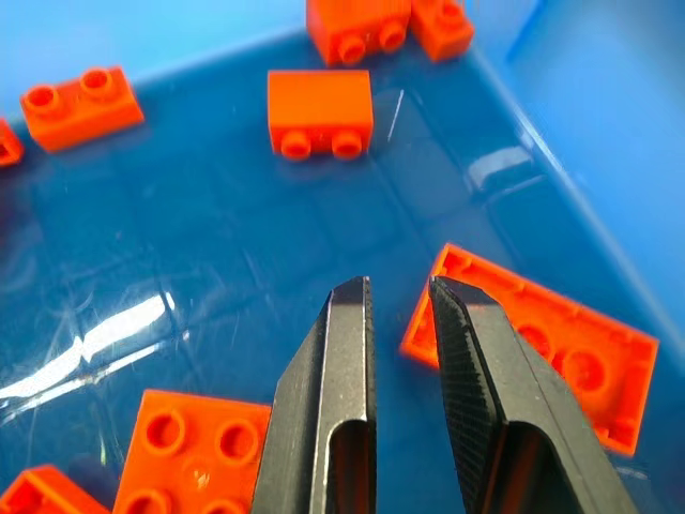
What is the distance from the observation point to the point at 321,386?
65mm

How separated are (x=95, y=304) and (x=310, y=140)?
85mm

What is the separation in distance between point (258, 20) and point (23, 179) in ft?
0.32

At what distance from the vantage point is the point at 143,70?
15.0 cm

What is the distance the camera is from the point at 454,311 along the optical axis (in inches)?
3.09

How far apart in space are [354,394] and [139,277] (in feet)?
0.31

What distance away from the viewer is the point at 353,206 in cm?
14.2

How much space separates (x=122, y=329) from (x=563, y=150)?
162mm

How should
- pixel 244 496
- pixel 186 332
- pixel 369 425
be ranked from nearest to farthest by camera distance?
1. pixel 369 425
2. pixel 244 496
3. pixel 186 332

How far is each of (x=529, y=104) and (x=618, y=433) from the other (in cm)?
11.6

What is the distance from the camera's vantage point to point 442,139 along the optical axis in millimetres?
153

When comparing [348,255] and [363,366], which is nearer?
[363,366]

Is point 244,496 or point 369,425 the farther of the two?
point 244,496

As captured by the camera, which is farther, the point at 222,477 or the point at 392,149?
the point at 392,149

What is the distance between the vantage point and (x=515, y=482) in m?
0.06

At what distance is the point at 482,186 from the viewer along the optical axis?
147mm

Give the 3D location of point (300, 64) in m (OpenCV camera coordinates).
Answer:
(-0.014, -0.072, 0.158)

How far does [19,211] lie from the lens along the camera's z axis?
13.5 cm

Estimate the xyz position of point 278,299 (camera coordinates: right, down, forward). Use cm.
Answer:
(-1.8, 1.3, 13.0)

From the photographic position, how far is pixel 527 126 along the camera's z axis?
15.7 centimetres

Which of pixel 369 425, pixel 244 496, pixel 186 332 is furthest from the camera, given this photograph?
pixel 186 332

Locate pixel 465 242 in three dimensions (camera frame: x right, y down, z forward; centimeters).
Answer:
(4.2, -0.5, 13.8)

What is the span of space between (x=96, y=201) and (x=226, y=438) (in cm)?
9.1
